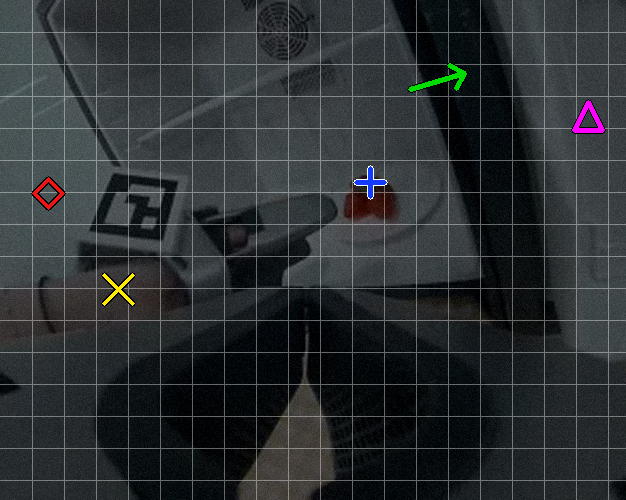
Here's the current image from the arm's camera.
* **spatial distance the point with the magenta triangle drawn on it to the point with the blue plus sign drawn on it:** 0.290 meters
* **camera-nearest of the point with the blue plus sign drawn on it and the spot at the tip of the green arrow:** the spot at the tip of the green arrow
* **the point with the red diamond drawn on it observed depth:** 1.229 meters
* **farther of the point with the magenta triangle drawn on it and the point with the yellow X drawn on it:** the point with the yellow X drawn on it
